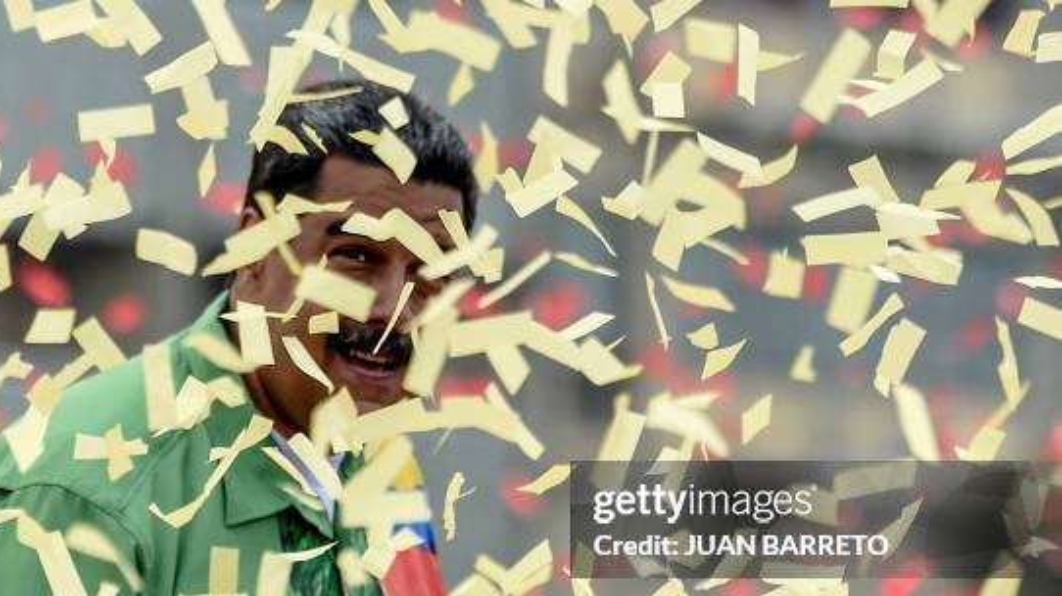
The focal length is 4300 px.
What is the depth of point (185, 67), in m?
4.48
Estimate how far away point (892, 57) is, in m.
4.67
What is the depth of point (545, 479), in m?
4.60
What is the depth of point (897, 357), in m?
4.61
